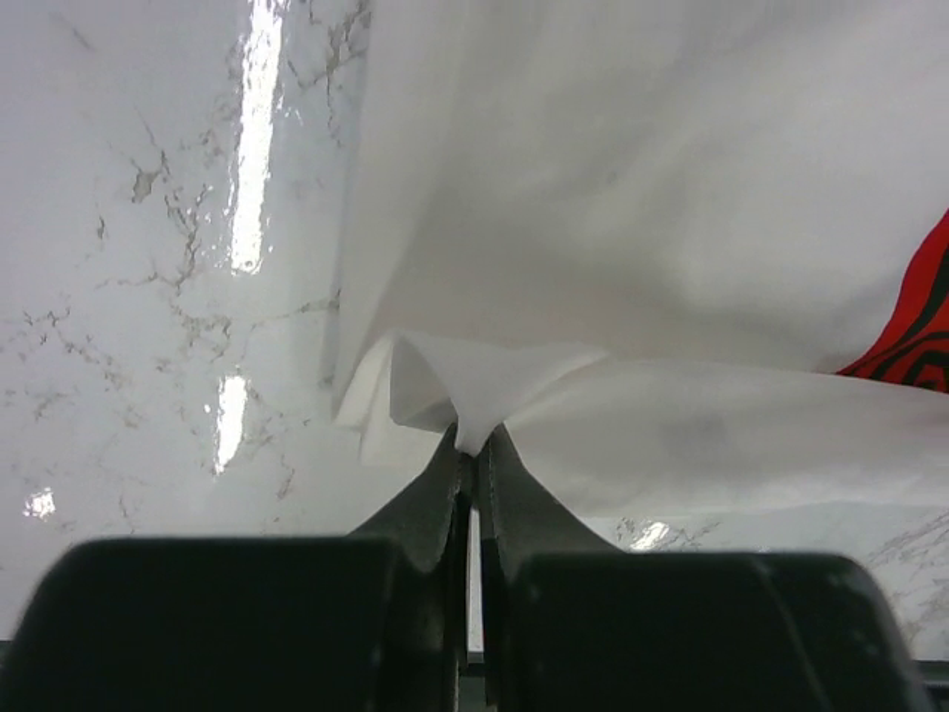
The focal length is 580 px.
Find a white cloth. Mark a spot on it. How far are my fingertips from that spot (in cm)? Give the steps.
Where the fingertips would meet: pixel (476, 431), depth ≈ 14.9 cm
White cloth: pixel (627, 206), depth ≈ 20.0 cm
Ahead = object depth − fingertip depth = 20.0 − 14.9 = 5.1 cm
Right of the fingertips ≈ 5.2 cm
Down from the fingertips ≈ -7.1 cm
Straight-line distance = √(ahead² + right² + down²) = √(5.1² + 5.2² + (-7.1)²) = 10.2 cm
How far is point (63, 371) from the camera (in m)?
0.211
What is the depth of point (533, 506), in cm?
8.8
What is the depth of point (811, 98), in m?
0.185
